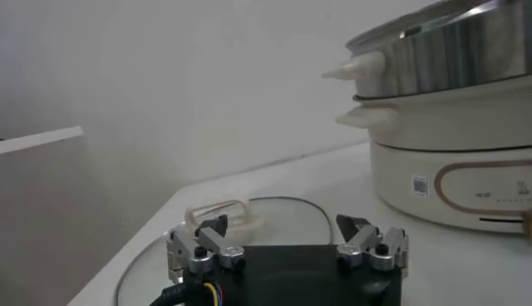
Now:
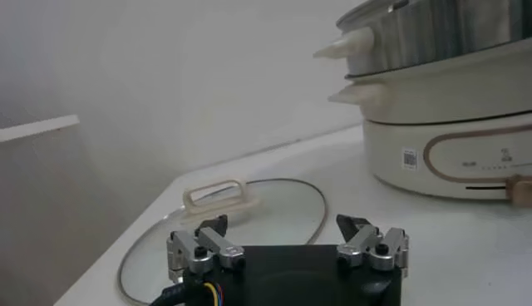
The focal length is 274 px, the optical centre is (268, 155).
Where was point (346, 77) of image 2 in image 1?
[354, 98]
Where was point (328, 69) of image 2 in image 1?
[334, 86]
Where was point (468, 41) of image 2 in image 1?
[481, 72]
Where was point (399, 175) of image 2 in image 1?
[408, 201]
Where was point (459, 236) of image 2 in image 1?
[472, 271]
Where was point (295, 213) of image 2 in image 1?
[300, 236]
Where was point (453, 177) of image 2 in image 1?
[465, 207]
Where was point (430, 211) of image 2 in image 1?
[440, 241]
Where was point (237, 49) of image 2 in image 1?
[243, 64]
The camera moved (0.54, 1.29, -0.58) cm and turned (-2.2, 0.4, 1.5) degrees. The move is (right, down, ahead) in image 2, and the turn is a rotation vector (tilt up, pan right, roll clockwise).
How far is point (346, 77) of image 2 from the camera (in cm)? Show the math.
Same point in image 1: (354, 98)
Lens distortion: small
Without the rotation = (354, 98) rotated by (2.2, -0.4, -1.5) degrees = (351, 85)
Shift in y = 85 - 77 = 8 px, too small to triangulate
Depth by eye: about 36.5 cm
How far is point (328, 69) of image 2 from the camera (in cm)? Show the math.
Same point in image 1: (334, 86)
Lens distortion: small
Without the rotation = (334, 86) rotated by (2.2, -0.4, -1.5) degrees = (331, 73)
Shift in y = 73 - 69 = 4 px, too small to triangulate
Depth by eye: about 68.8 cm
